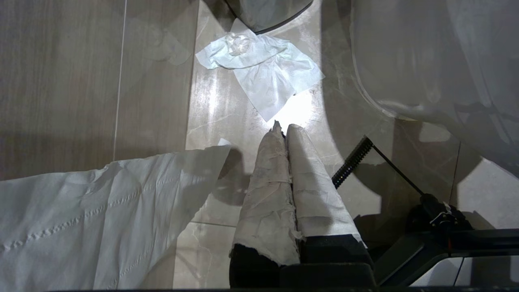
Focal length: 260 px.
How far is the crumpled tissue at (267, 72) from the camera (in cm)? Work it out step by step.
Physical size ≈ 19.5 cm
Endpoints: (226, 35), (294, 95)
Size in the image = √((294 − 226)² + (95 − 35)²) = 91 px
Depth = focal length × physical size ÷ size in the image = 260 × 19.5 ÷ 91 = 55.7 cm
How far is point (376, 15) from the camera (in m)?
0.487
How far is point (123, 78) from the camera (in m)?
0.317
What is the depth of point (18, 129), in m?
0.197
